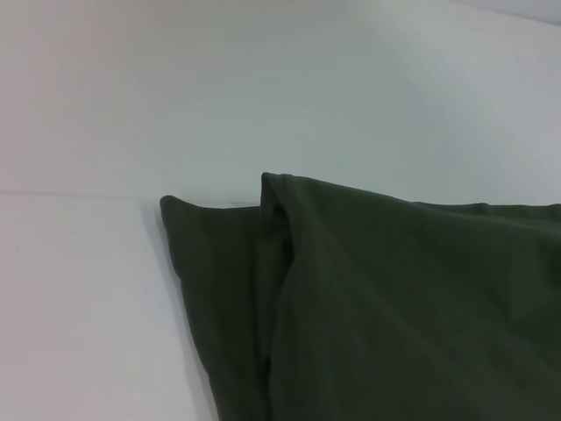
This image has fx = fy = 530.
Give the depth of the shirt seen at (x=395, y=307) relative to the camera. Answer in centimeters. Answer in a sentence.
The distance between the lens and the shirt seen at (x=395, y=307) is 32.5 cm.
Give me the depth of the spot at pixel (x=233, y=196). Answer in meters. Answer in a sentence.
The camera is separated from the spot at pixel (x=233, y=196) by 0.371 m.
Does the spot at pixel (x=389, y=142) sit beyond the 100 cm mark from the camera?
no
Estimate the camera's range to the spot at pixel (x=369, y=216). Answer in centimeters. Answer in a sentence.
The z-distance from the camera to the spot at pixel (x=369, y=216) is 35.0 cm.
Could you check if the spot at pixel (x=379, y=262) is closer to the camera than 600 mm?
yes
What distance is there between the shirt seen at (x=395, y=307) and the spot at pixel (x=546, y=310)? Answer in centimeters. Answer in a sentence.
The spot at pixel (x=546, y=310) lies at a distance from the shirt seen at (x=395, y=307) of about 11.8 cm.
